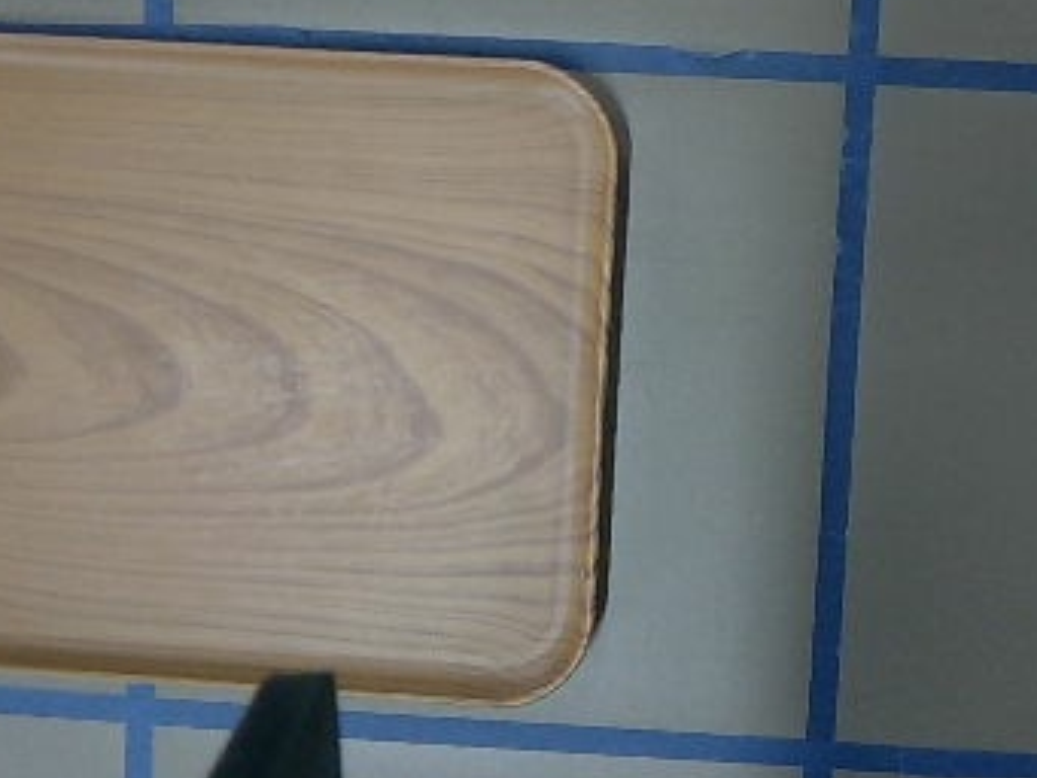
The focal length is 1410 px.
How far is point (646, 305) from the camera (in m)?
0.492
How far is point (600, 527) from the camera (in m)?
0.496
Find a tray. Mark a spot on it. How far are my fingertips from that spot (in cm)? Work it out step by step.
Where the fingertips would meet: at (759, 705), depth ≈ 16.0 cm
Tray: at (150, 360), depth ≈ 49.9 cm
Ahead = object depth - fingertip depth = 49.9 - 16.0 = 33.9 cm
Right of the fingertips ≈ -18.9 cm
Down from the fingertips ≈ -0.1 cm
Total distance = √(ahead² + right² + down²) = √(33.9² + (-18.9)² + (-0.1)²) = 38.8 cm
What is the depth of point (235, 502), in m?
0.501
